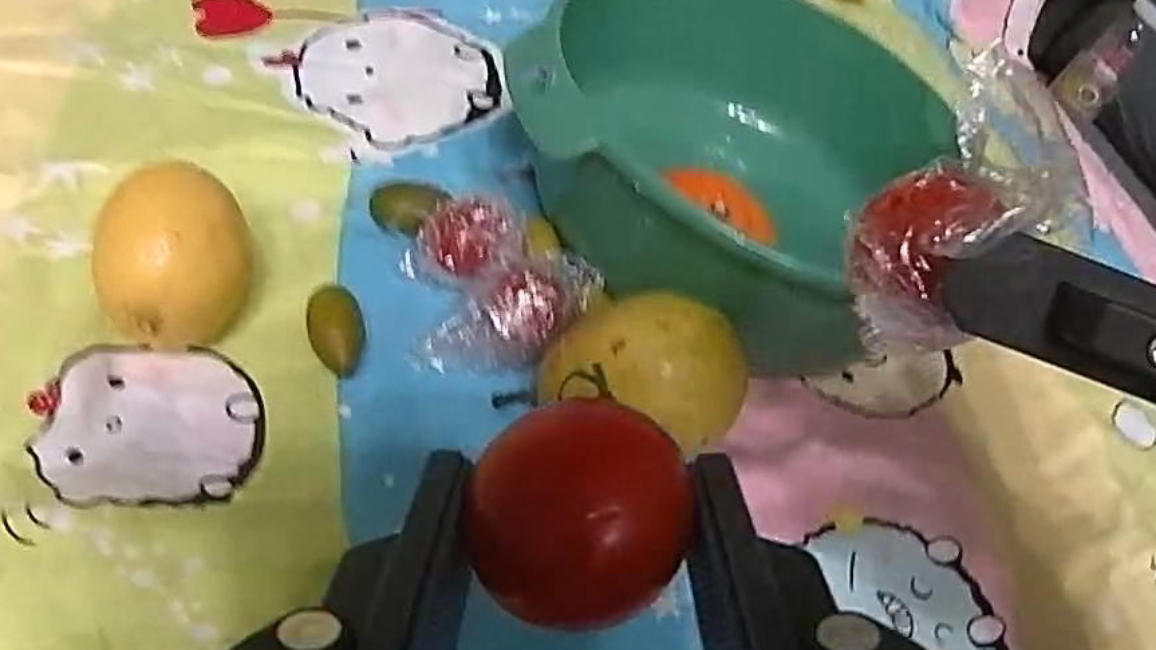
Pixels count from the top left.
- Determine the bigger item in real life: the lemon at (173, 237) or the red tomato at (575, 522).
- the lemon
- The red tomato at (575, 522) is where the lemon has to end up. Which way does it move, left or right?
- right
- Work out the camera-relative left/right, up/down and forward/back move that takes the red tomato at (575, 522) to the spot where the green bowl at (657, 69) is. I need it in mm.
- 35 mm right / 129 mm up / 297 mm forward
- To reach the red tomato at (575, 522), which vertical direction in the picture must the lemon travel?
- down
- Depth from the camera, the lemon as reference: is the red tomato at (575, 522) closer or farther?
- closer
